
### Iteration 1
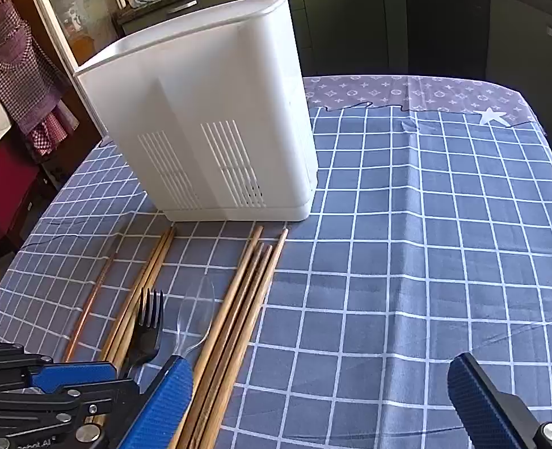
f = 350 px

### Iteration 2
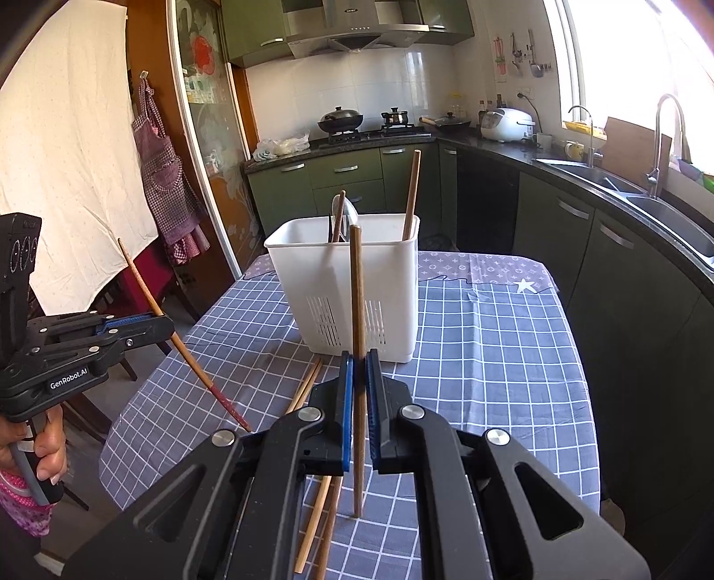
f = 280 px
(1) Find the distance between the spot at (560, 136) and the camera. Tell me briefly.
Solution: Somewhere near 100.8 centimeters.
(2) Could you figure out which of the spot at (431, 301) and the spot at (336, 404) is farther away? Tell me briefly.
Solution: the spot at (431, 301)
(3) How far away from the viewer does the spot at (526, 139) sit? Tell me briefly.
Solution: Its depth is about 118.1 centimeters.
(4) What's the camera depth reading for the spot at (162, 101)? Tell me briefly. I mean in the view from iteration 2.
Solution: Approximately 81.0 centimeters.
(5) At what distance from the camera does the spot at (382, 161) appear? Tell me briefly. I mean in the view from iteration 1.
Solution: It's 29.1 centimeters away.
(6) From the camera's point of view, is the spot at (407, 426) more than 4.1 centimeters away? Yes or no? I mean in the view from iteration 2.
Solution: Yes
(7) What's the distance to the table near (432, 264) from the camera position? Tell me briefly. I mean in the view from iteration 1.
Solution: Roughly 21.3 centimeters from the viewpoint.
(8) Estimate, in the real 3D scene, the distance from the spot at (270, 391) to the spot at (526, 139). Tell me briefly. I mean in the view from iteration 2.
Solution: Estimated: 173.7 centimeters.
